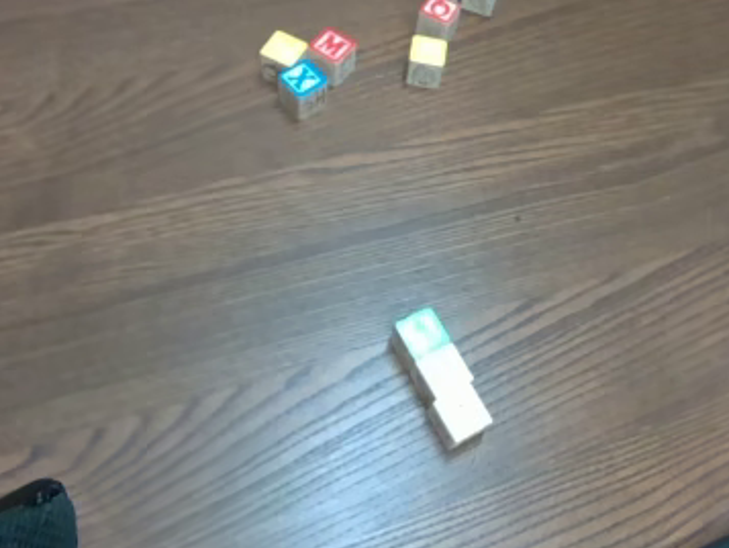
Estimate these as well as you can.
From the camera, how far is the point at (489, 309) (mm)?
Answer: 499
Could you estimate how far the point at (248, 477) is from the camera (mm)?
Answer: 436
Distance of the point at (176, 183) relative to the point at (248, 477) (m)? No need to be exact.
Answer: 0.23
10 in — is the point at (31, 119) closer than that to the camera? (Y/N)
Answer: N
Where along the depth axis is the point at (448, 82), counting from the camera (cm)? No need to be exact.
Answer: 59
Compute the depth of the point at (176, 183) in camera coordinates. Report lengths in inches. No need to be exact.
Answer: 21
